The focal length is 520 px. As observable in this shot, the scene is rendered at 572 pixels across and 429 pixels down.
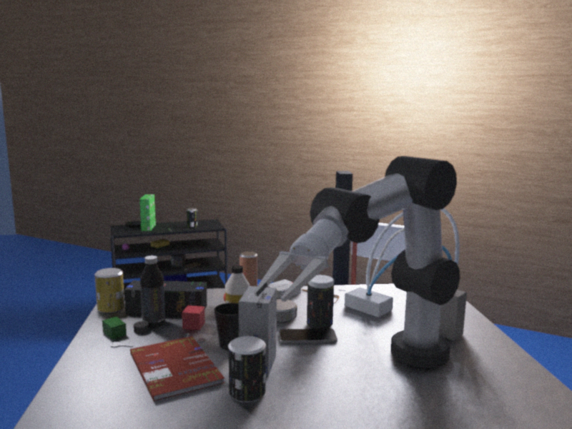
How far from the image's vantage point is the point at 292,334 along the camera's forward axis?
129.6 cm

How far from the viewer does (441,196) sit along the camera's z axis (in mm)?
1071

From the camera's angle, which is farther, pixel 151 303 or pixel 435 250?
pixel 151 303

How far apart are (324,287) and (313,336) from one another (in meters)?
0.12

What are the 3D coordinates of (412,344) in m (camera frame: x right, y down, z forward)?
(0.291, 0.298, 1.183)

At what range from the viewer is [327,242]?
1012mm

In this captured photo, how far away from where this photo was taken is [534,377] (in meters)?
1.12

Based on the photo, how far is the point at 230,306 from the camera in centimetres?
127.2

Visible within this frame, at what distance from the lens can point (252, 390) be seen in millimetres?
1010

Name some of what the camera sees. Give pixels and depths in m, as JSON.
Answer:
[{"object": "can", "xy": [109, 290], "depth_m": 1.416}, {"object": "box", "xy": [259, 319], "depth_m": 1.087}, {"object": "cup", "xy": [227, 323], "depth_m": 1.207}, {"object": "book", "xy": [175, 367], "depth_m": 1.123}]

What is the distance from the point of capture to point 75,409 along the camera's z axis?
989 millimetres

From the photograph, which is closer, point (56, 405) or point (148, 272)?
point (56, 405)

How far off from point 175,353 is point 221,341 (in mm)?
111

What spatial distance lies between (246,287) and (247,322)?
24.1 centimetres

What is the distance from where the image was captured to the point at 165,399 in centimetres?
102.6

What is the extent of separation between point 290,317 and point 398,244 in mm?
1483

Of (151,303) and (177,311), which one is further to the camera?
(177,311)

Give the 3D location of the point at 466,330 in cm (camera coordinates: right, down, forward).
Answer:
(47.3, 30.5, 135.2)
